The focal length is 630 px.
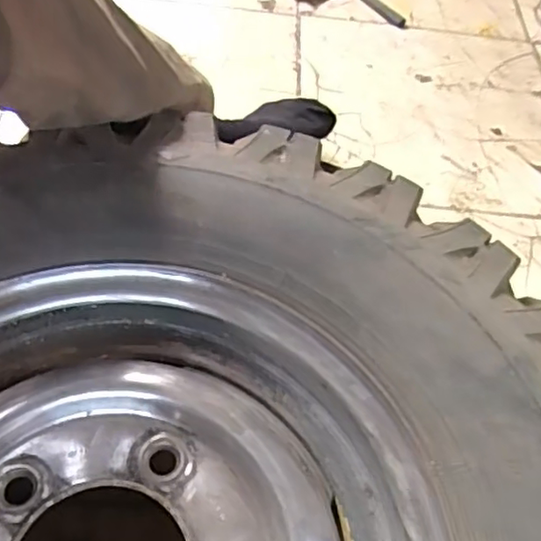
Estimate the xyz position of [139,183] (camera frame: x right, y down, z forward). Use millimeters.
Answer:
(-106, -70, 508)

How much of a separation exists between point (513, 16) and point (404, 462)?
835 millimetres

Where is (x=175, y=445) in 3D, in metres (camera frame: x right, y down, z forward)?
(-0.068, 0.125, 0.447)

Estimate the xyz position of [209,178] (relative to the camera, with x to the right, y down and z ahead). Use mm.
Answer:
(-50, -74, 511)

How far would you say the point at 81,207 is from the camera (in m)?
0.499

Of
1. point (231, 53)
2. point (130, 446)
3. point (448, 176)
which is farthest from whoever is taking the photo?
point (231, 53)

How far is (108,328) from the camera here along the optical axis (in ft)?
1.671

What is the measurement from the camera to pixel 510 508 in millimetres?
391

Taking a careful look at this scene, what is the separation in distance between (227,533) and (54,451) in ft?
0.440

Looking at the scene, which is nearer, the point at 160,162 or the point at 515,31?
the point at 160,162

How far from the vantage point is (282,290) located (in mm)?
488

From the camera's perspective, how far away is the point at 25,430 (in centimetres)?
43.8

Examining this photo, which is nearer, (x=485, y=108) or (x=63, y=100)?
(x=63, y=100)

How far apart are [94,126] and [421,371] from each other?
0.342m

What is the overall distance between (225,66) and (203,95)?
1.123 feet

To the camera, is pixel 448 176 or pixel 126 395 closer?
pixel 126 395

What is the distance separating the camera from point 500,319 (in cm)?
45.6

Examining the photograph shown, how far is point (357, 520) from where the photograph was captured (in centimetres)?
44.6

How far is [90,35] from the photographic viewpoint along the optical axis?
1.572 feet

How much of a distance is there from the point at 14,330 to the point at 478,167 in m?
0.617

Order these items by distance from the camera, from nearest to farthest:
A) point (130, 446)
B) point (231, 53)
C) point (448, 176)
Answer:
point (130, 446)
point (448, 176)
point (231, 53)

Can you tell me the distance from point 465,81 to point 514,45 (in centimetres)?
12.2

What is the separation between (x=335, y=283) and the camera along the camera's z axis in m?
0.478
